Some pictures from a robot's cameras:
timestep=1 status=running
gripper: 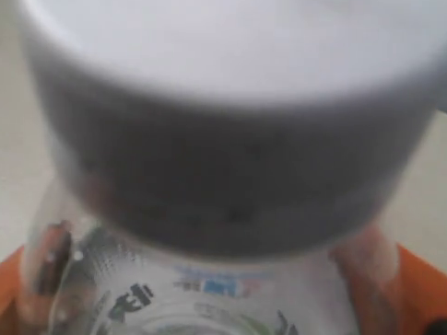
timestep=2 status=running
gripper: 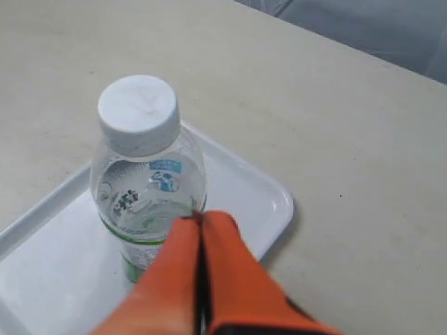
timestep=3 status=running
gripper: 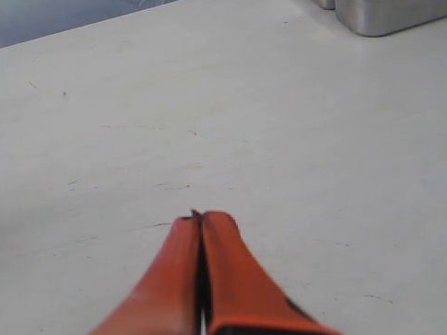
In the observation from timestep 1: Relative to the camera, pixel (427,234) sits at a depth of 17.2 inches.
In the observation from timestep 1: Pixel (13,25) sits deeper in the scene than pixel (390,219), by 8.0 inches.
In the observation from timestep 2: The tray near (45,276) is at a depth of 16.4 inches.
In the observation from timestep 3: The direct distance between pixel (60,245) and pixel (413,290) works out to 9.7 inches.
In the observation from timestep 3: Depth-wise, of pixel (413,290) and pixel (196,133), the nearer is pixel (413,290).
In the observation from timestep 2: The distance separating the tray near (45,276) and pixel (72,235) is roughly 1.7 inches.
